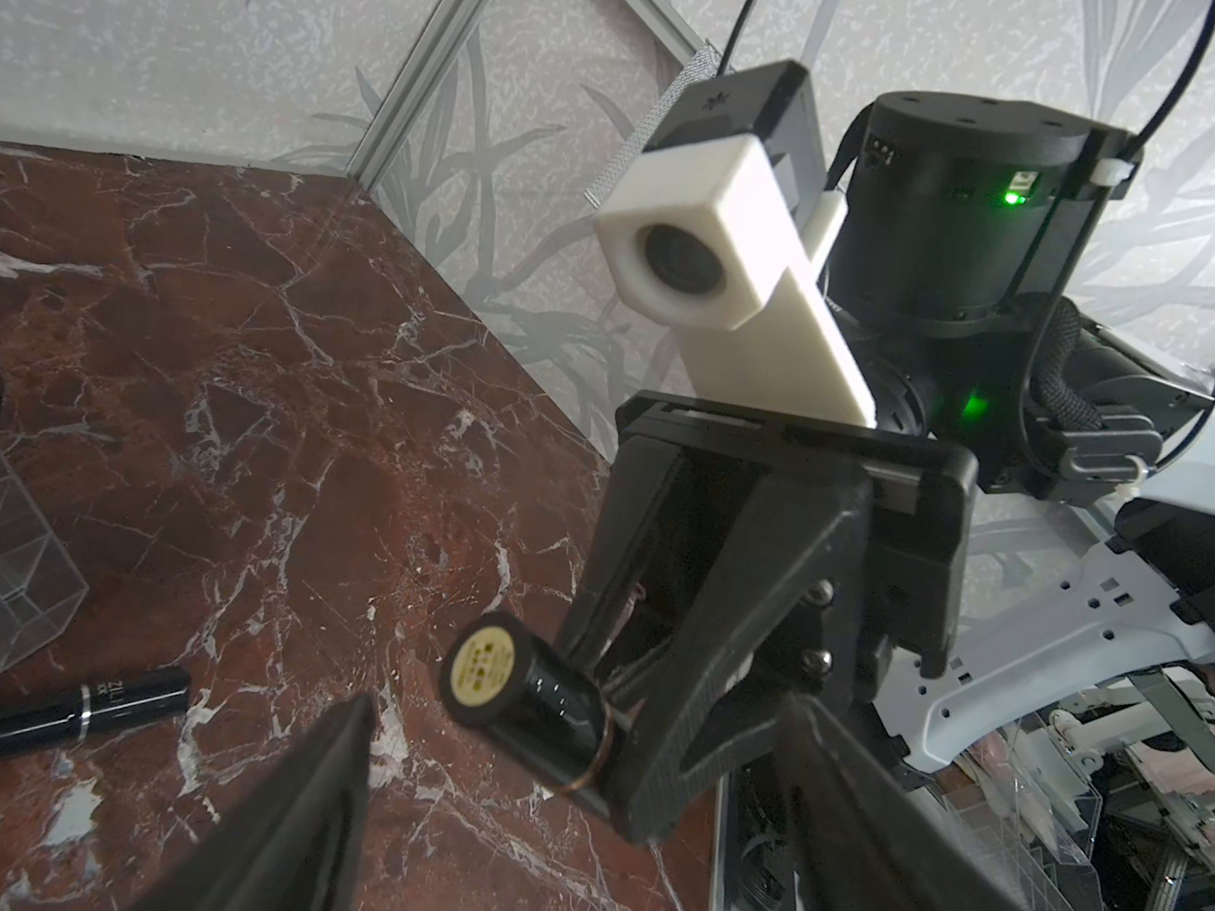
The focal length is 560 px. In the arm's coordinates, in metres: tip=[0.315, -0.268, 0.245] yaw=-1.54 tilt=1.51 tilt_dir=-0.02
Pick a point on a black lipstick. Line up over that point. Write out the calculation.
Black lipstick: at (524, 688)
Where the gripper would land: (564, 732)
Error right in the image: about -0.013 m
Error up in the image: about 0.000 m
Image right, in the arm's axes = (cos(yaw), sin(yaw)) = (cos(-1.54), sin(-1.54)) = (0.031, -1.000)
Image up, in the arm's axes = (-sin(yaw), cos(yaw)) = (1.000, 0.031)
Move = error right * image right + error up * image up = -0.013 * (0.031, -1.000) + 0.000 * (1.000, 0.031) = (0.000, 0.013) m
New position = tip + move = (0.315, -0.268) + (0.000, 0.013) = (0.315, -0.255) m
Length of the move = sqrt(0.000^2 + 0.013^2) = 0.013 m
Lined up before the move (within 0.02 m)? 0.013 < 0.02, so yes
